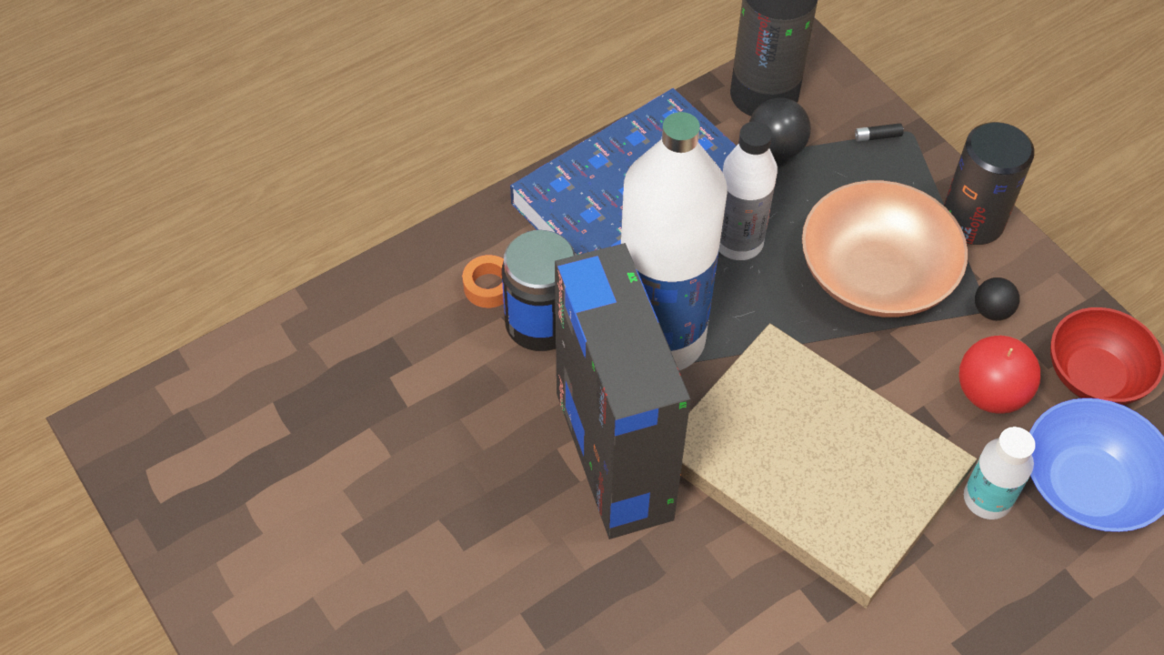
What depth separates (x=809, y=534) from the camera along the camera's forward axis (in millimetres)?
1300

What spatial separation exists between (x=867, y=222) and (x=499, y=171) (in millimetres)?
1267

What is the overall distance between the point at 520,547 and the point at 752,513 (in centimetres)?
21.0

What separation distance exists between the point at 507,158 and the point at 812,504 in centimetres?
150.1

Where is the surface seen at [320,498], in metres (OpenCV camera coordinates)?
(-0.240, 0.156, 1.345)

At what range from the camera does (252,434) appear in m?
1.381

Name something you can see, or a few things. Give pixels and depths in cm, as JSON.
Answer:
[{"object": "ball", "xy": [997, 298], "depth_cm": 142.4}, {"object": "battery", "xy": [878, 132], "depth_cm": 157.3}]

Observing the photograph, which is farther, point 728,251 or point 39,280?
point 39,280

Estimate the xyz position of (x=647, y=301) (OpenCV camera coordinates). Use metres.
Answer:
(0.053, -0.021, 1.201)

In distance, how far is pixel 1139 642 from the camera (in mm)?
1275

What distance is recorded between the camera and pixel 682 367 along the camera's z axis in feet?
4.655

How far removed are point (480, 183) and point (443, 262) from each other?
1.194 m

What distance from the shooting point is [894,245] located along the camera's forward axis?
1501 millimetres

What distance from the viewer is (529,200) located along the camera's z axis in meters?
1.495

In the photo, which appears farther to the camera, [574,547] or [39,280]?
[39,280]

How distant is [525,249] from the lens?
136.2 cm

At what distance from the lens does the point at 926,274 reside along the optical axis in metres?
1.479
